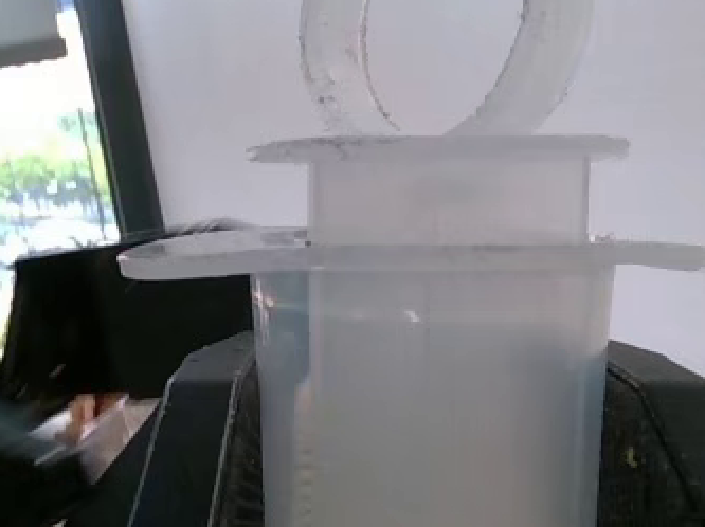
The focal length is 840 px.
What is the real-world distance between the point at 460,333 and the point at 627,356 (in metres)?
0.024

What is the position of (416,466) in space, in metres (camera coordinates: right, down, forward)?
(0.006, 0.019, 0.077)

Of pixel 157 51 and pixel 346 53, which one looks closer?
pixel 346 53

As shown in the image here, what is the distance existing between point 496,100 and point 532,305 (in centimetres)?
1.9

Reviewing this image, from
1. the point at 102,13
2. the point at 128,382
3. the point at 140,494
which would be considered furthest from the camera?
the point at 102,13

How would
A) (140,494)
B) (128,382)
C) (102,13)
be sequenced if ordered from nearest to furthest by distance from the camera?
(140,494)
(128,382)
(102,13)

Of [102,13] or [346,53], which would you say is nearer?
[346,53]

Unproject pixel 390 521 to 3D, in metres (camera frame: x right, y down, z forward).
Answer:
(0.004, 0.024, 0.078)

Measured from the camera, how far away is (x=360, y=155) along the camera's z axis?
80 mm

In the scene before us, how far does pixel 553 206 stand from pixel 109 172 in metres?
0.910

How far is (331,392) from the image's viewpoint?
0.257 feet

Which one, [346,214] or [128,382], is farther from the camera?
[128,382]

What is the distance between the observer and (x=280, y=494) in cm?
8.3

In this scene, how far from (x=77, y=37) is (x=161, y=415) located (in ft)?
2.954

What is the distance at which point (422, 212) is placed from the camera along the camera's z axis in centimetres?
7.8

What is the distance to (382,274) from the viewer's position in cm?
7.6

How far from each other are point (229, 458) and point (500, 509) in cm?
2.6

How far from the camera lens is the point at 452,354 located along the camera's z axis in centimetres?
7.5

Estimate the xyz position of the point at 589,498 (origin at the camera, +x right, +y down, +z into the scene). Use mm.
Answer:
(23, 23, 83)

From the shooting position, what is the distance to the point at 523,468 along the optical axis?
7.8 centimetres

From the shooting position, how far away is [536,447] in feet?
0.257

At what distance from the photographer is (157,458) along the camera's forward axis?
2.84 inches
